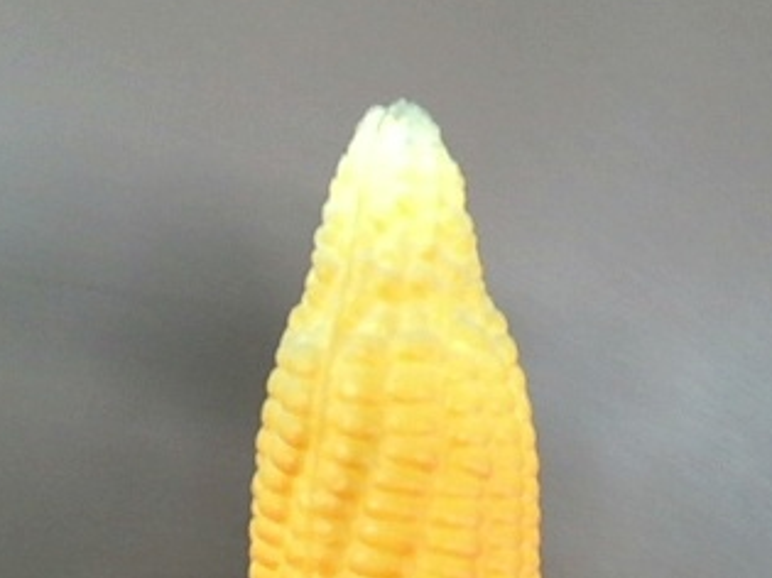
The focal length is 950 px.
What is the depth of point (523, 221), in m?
0.271
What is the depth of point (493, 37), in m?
0.270
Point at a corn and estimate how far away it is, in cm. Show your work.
Position in the image: (393, 527)
Endpoints: (251, 544), (537, 544)
Span in pixels = 537 - 251 = 286 px
True span ≈ 4.1 cm
Depth = focal length · true span / span in pixels = 950 · 4.1 / 286 = 13.6 cm
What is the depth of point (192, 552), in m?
0.278
